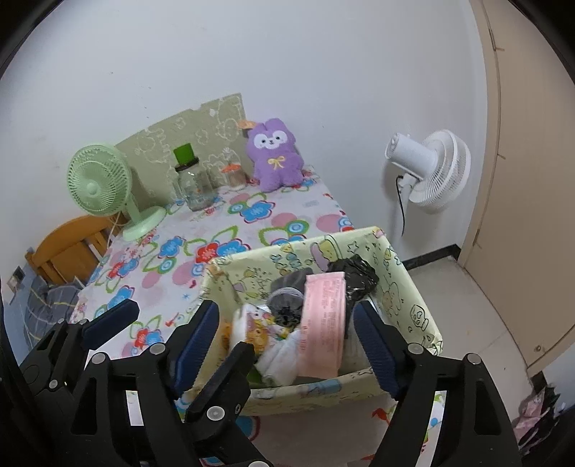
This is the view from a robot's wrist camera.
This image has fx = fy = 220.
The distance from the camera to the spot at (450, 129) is 63.8 centimetres.
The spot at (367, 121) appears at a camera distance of 62.6 centimetres.
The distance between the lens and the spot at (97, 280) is 44.4 centimetres.
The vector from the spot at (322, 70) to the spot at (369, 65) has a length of 16.7 centimetres.
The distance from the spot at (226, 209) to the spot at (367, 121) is 54.8 centimetres.
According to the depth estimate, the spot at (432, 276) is 107.9 centimetres from the camera.
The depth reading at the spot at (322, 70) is 51.0 centimetres.
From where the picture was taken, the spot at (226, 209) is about 55.4 centimetres away.
